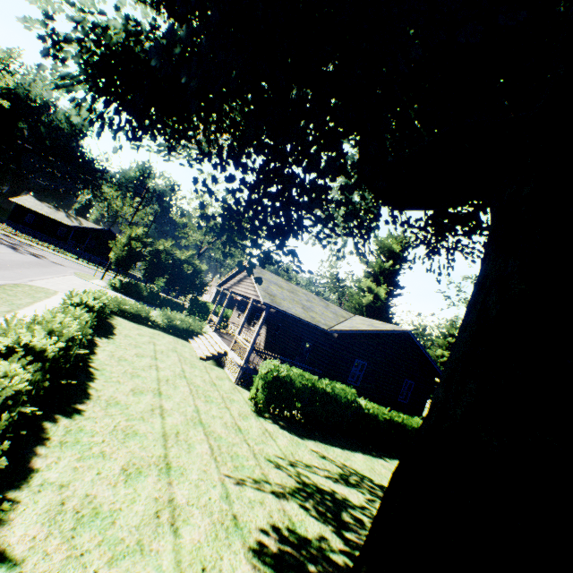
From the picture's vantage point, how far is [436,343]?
56156 millimetres

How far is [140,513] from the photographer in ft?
16.4

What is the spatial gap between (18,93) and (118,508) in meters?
97.0

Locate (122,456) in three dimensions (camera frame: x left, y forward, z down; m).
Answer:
(3.56, 6.21, 3.68)

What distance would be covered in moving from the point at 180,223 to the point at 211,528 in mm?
46344

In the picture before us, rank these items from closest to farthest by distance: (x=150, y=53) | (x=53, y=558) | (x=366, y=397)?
1. (x=150, y=53)
2. (x=53, y=558)
3. (x=366, y=397)

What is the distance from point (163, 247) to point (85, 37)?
1158 inches

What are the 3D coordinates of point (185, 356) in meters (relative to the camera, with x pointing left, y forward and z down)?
(5.65, 16.08, 3.94)

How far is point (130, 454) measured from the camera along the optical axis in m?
6.37

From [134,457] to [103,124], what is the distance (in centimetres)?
687

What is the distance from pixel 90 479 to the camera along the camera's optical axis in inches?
207

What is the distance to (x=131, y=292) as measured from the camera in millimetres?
30734

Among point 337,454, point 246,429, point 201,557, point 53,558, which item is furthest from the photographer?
point 337,454

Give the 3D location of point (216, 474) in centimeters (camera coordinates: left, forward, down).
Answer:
(170, 693, 456)

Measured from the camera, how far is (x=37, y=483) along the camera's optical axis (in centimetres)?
473

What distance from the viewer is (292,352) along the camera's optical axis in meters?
20.8

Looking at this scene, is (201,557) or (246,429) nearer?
(201,557)

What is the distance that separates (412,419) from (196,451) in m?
13.0

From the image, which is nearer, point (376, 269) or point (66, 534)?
point (66, 534)

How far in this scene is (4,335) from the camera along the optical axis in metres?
7.36

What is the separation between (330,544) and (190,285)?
100ft

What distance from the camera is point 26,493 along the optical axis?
449cm

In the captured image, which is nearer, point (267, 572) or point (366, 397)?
point (267, 572)
